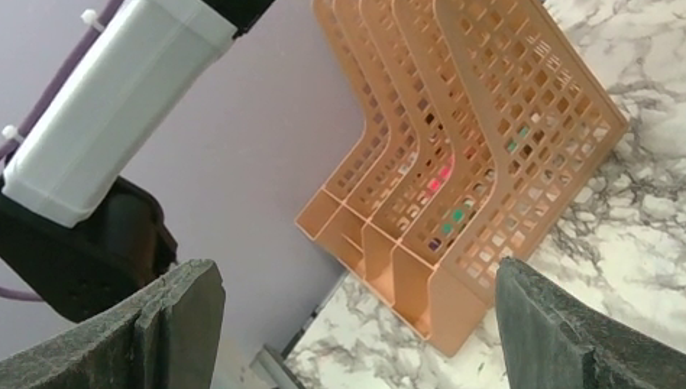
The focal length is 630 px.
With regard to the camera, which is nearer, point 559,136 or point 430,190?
point 559,136

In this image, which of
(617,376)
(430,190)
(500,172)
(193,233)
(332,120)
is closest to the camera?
(617,376)

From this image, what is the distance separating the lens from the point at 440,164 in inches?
30.76

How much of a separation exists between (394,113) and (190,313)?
0.72 meters

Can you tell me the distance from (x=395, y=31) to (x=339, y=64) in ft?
0.63

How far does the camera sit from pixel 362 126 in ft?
3.03

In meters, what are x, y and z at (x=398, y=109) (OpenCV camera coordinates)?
(0.075, -0.113, 0.829)

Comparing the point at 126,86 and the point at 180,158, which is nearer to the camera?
the point at 126,86

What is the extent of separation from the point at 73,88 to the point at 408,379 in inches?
18.41

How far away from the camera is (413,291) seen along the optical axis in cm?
69.2

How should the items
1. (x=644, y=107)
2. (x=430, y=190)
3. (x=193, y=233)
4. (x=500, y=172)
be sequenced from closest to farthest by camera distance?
(x=500, y=172) → (x=644, y=107) → (x=430, y=190) → (x=193, y=233)

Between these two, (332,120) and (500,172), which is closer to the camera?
(500,172)

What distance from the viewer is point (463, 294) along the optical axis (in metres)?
0.64

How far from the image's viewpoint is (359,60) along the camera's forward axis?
0.79 meters

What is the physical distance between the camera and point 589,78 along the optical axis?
62.7 cm

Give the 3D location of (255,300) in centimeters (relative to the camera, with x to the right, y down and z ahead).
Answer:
(-12.3, 15.0, 90.3)

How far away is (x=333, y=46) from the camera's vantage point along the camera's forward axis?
0.84 metres

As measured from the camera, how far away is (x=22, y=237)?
0.41 metres

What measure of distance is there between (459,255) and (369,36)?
0.866ft

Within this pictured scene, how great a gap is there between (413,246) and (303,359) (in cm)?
25.4

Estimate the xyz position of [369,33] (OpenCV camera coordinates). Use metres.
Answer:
(0.031, -0.179, 0.701)

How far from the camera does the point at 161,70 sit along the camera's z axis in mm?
354

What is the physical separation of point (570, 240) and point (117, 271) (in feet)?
1.42
